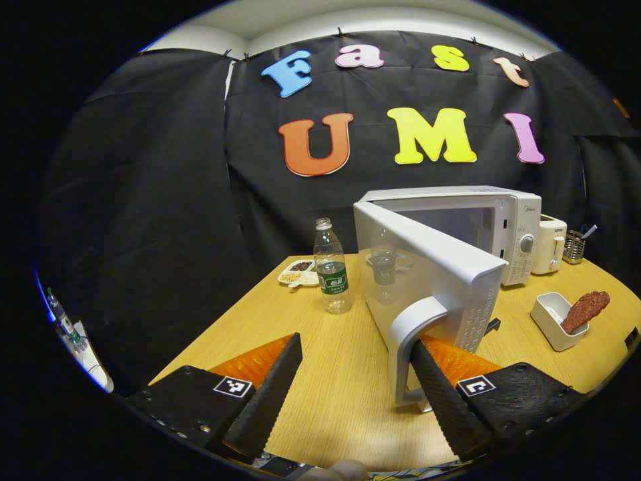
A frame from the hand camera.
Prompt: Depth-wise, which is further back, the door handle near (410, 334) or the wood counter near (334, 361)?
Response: wood counter

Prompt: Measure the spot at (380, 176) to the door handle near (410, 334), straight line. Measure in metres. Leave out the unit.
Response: 0.728

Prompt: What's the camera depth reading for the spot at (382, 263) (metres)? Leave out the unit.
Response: 0.243

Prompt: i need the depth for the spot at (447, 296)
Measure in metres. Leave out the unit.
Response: 0.108

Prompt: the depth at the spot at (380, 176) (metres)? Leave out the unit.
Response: 0.734

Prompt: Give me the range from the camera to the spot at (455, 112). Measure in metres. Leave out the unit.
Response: 0.587

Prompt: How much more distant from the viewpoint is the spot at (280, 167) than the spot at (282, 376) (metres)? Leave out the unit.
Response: 0.707

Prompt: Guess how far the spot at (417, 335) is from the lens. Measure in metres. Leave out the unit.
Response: 0.110

